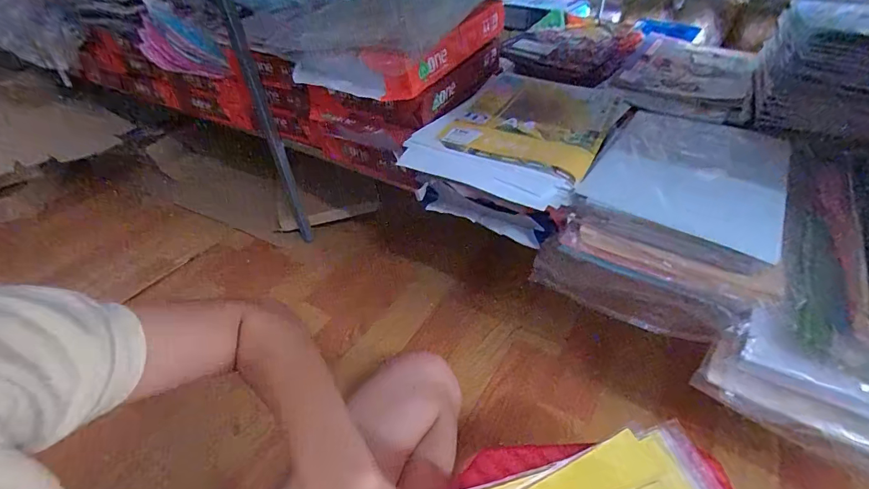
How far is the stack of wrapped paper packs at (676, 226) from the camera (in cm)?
55.3
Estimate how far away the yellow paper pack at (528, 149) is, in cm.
59.1
